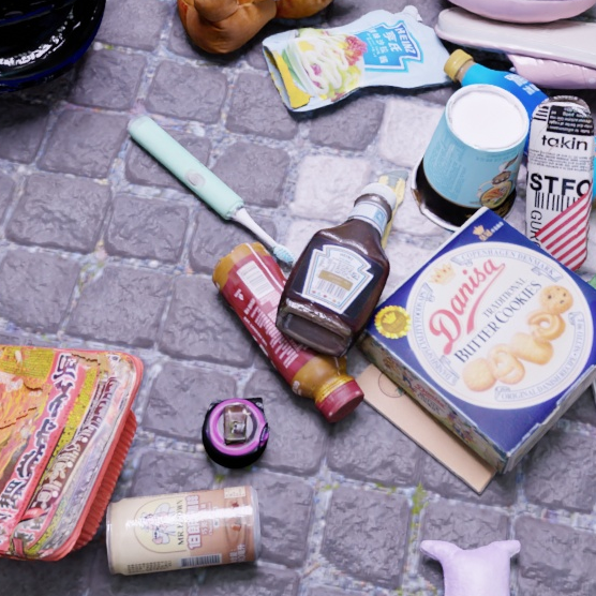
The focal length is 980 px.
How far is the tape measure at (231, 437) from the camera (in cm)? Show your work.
Edges: (235, 397), (235, 468)
True size: about 6.0 cm
Apparent size = 468 - 397 = 71 px
Depth = focal length * true size / apparent size = 980 * 6.0 / 71 = 82.8 cm
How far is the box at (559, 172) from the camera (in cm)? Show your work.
Edges: (572, 96), (567, 267)
True size: about 16.3 cm
Apparent size = sqrt((572 - 567)^2 + (267 - 96)^2) = 171 px
Depth = focal length * true size / apparent size = 980 * 16.3 / 171 = 93.4 cm
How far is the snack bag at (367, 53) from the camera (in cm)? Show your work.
Edges: (270, 76), (442, 42)
True size: about 18.7 cm
Apparent size = sqrt((442 - 270)^2 + (76 - 42)^2) = 175 px
Depth = focal length * true size / apparent size = 980 * 18.7 / 175 = 104.7 cm
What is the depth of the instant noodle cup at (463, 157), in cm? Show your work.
Edges: (461, 87), (461, 227)
True size: about 13.6 cm
Apparent size = 227 - 87 = 140 px
Depth = focal length * true size / apparent size = 980 * 13.6 / 140 = 95.2 cm
